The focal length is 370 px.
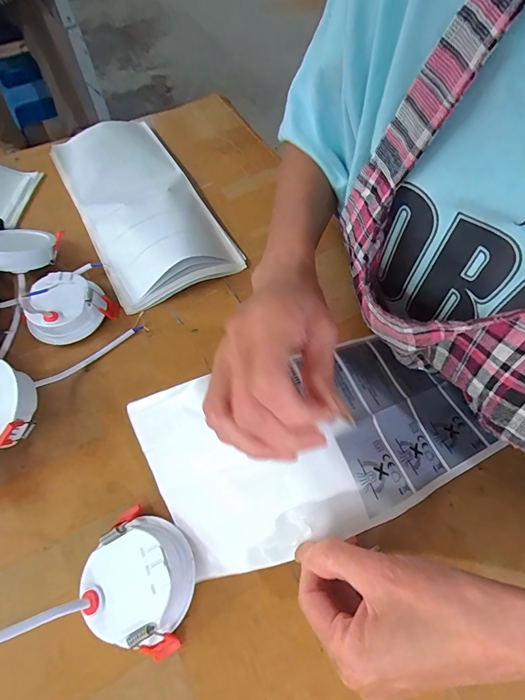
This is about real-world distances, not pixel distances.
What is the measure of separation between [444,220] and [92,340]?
0.998 feet

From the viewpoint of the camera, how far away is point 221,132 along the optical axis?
0.517m

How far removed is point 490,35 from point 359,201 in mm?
97

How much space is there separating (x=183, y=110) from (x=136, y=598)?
587 mm

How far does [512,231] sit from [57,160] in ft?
1.742

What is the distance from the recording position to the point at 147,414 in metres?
0.246

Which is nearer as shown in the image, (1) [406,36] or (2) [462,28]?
(2) [462,28]

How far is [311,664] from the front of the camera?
22.9cm

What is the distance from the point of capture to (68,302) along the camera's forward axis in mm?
340

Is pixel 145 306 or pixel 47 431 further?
pixel 145 306

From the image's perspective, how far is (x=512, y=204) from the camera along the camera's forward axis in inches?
7.07

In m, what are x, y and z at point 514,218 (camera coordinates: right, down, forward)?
(0.122, -0.064, 0.181)

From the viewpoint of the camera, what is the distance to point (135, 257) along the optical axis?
1.233ft

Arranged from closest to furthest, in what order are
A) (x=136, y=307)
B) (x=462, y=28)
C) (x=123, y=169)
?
(x=462, y=28) → (x=136, y=307) → (x=123, y=169)

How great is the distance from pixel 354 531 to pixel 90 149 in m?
0.498

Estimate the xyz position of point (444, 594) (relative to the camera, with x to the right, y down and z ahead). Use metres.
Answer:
(0.086, 0.116, 0.177)

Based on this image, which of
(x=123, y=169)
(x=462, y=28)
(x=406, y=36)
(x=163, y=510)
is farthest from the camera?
(x=123, y=169)

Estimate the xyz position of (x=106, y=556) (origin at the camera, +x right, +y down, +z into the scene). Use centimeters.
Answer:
(-9.8, 13.0, 23.5)

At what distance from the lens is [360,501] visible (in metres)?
0.244

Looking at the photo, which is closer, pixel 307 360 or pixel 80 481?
pixel 307 360

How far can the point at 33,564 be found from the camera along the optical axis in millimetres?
258

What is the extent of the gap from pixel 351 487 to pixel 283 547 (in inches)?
2.27

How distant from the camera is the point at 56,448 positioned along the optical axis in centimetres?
29.8
